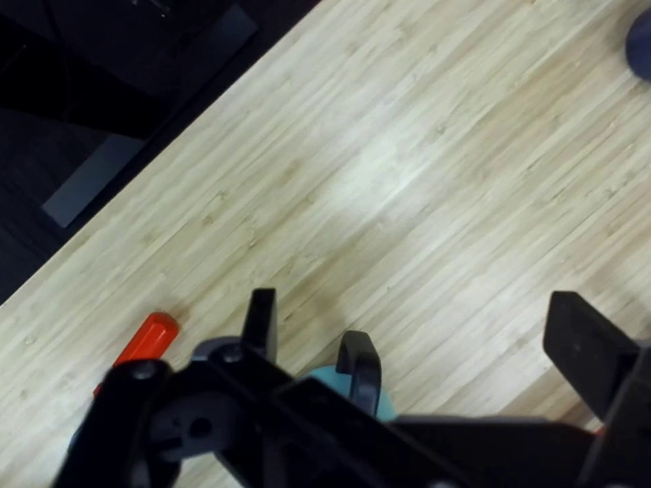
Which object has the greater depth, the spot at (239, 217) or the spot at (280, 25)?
spot at (280, 25)
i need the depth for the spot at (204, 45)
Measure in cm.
113
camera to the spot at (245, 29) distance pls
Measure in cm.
112
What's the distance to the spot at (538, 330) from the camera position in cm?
40
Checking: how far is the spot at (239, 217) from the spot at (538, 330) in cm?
25
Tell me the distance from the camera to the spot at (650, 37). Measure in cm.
35
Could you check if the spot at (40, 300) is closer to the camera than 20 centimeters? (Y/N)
N
